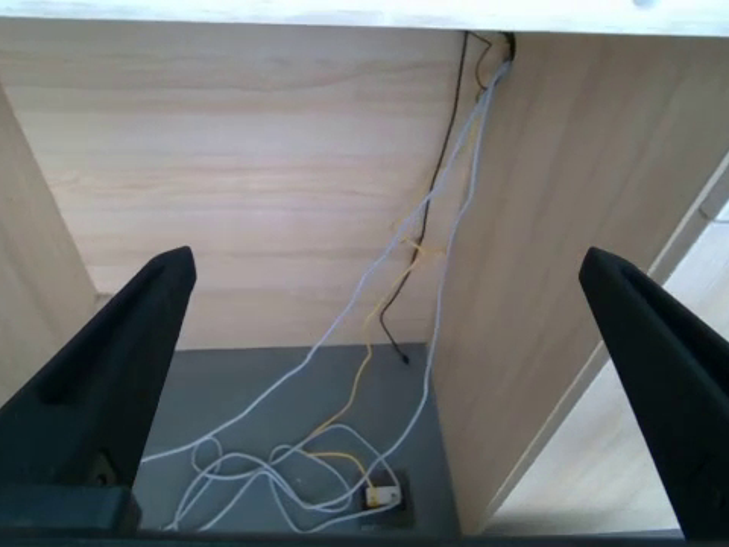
How far does pixel (x=700, y=160) lie from the point of view of this shot (cm)? A rough figure will do. Write numbers in words.
Forty centimetres

Estimate, in the real 3D scene, the distance from pixel (x=350, y=224) to pixel (x=700, y=160). I need it in cm. A rough figure will do. Write numbers in words.
Sixty-seven centimetres

Please estimate how far pixel (x=190, y=123) lies from pixel (x=266, y=248). I need it in cm. A rough figure will do. Write numbers in words.
Twenty-nine centimetres

Is it pixel (x=489, y=377) or pixel (x=350, y=224) that's closer to the camera?
Pixel (x=489, y=377)

